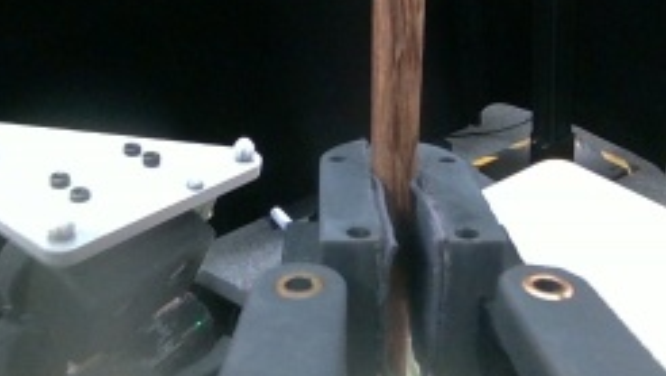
Question: How far away does the spot at pixel <537, 353> sit from the point where this was shot (cm)? Leave out the unit.
Answer: 6.1

Question: closer to camera: the spot at pixel <488, 258> or the spot at pixel <36, 28>?
Answer: spot at pixel <488, 258>

Question: Who is nearer to the camera, the spot at pixel <480, 282> or the spot at pixel <575, 150>?
Answer: spot at pixel <480, 282>

